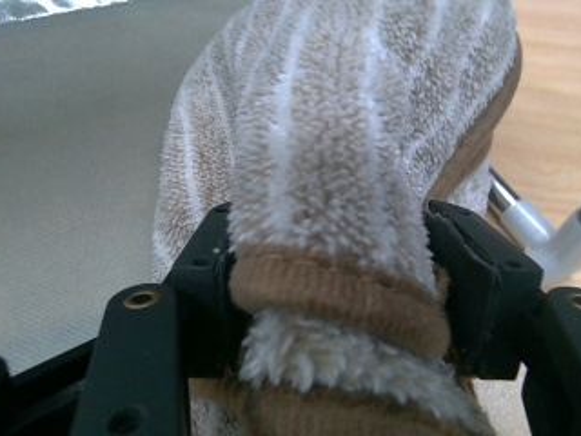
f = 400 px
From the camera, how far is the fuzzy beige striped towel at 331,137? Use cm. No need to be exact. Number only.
8

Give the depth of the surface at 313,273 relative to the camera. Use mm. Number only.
66

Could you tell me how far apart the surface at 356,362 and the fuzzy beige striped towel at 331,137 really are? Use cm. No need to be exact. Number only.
4

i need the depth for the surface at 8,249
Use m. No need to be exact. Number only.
0.14

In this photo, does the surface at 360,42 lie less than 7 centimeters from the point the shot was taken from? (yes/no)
no

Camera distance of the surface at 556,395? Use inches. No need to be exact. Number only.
2

